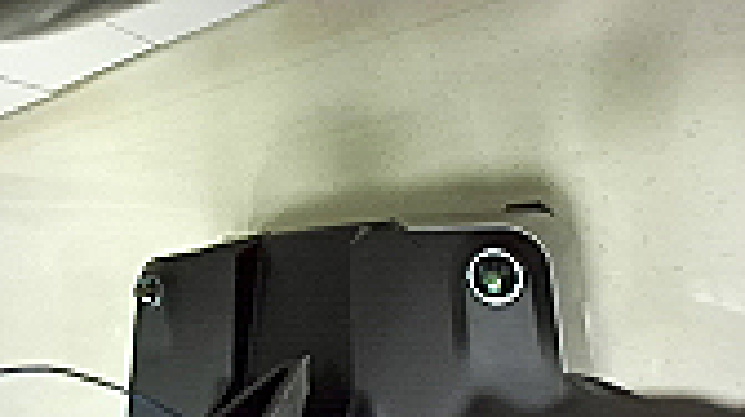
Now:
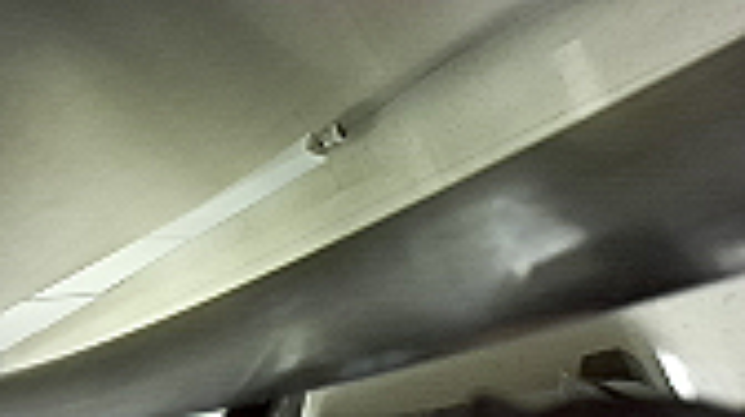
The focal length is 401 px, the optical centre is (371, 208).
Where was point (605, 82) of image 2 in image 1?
out of view
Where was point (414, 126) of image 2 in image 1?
out of view
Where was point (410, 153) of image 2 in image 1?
out of view
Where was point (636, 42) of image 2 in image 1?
out of view
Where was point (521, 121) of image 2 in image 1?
out of view
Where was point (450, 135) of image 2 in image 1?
out of view
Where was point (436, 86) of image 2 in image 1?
out of view
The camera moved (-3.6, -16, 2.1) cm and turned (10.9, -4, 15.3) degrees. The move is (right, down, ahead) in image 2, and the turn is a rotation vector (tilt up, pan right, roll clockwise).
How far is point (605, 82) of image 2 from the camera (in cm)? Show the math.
Match in image 1: out of view, so can't triangulate
Depth by eye ≈ 62.7 cm
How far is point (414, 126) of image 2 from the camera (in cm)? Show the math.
Match in image 1: out of view, so can't triangulate
Depth by eye ≈ 79.1 cm
